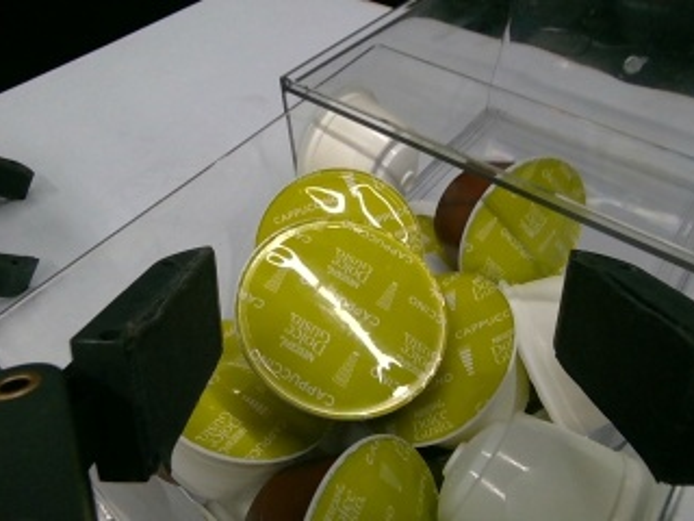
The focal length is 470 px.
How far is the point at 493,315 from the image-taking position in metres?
0.12

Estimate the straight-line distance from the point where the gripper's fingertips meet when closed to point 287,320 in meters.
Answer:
0.03

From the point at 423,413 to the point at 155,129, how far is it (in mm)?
294

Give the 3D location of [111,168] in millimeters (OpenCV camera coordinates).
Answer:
(-153, -60, 306)

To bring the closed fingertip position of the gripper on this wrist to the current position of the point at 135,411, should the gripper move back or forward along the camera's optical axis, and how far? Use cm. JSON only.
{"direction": "back", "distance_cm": 4.8}

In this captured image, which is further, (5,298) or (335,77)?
(5,298)

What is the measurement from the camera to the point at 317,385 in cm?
10.7

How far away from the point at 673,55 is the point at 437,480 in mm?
249

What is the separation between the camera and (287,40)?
405 millimetres

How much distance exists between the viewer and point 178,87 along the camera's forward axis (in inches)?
14.31

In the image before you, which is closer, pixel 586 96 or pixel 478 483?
pixel 478 483

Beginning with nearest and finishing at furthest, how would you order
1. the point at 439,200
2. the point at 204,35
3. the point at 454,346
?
the point at 454,346 → the point at 439,200 → the point at 204,35

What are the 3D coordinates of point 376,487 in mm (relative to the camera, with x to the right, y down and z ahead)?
(6, 49, 101)

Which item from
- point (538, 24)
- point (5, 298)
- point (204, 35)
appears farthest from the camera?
point (204, 35)

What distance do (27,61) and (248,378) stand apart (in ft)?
2.54

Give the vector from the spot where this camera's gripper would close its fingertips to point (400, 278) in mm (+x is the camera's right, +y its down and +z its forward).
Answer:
(4, -2, 11)

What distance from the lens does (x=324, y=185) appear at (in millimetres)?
147

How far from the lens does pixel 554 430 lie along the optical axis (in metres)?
0.10

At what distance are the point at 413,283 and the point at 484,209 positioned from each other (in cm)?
3.8

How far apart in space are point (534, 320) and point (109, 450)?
10.3 cm

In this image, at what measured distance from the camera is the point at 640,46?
246 mm

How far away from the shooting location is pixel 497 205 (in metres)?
0.14

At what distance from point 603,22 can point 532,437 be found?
0.24 metres

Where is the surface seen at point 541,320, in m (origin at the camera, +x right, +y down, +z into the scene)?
(0.052, 0.016, 0.125)

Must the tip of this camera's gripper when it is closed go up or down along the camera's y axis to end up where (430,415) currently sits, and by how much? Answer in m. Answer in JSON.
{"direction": "down", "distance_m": 0.032}

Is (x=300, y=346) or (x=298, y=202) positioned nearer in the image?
(x=300, y=346)

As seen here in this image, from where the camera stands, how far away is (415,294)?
122 millimetres
